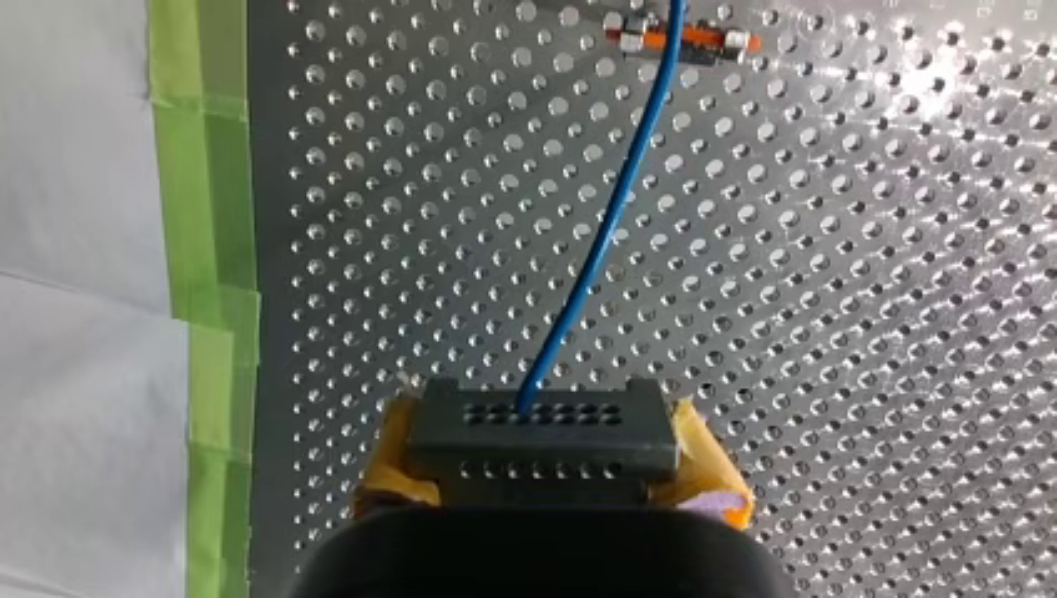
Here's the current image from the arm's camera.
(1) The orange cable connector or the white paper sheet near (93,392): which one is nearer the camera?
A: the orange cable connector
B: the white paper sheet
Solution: A
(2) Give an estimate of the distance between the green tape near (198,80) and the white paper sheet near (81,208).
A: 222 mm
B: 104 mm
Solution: B
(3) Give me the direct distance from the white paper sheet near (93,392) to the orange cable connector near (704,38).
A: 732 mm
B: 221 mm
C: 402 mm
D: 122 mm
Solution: C
